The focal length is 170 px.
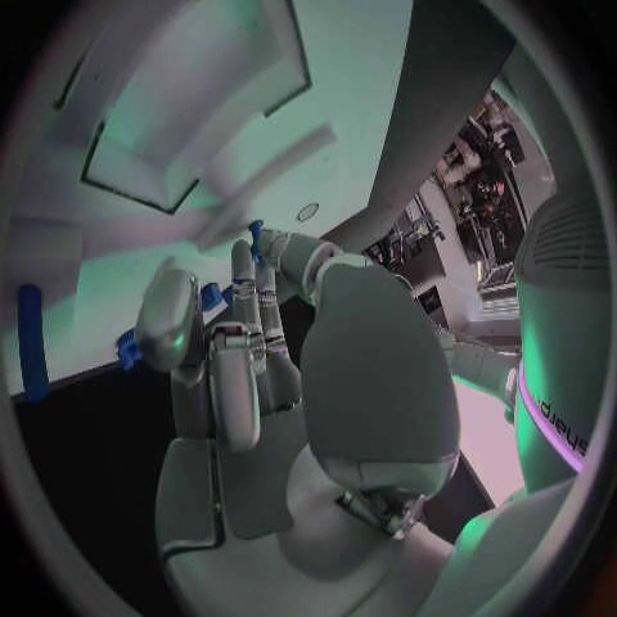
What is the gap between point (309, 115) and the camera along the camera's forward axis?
0.067 metres

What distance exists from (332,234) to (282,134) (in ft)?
0.673

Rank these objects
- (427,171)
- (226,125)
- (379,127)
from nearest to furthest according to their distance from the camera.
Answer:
(226,125) → (379,127) → (427,171)

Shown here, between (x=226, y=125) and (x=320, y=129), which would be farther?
(x=320, y=129)

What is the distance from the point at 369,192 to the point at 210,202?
18.4cm

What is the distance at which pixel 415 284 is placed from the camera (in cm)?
134.5

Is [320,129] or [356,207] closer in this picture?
[320,129]

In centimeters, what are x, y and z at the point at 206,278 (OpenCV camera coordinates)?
(-9.4, -2.2, 14.9)

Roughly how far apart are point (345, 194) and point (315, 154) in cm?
7.9

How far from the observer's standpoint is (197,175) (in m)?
0.051

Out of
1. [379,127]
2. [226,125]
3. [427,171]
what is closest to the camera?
[226,125]

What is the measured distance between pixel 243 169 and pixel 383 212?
32.4cm

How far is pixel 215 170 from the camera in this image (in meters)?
0.068

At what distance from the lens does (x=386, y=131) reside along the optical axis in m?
0.100

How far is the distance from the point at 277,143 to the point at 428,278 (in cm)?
169.9

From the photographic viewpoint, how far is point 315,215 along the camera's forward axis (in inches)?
6.66

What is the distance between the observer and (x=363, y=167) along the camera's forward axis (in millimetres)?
135

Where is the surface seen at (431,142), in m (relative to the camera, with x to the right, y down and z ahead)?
(0.151, -0.158, 0.137)

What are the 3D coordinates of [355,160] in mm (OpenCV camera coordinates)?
(41, -97, 119)

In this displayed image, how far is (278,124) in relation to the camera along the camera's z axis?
6.3cm

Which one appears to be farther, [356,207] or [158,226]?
[356,207]

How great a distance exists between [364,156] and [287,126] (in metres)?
0.084

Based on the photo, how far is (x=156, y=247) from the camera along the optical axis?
8.0 cm
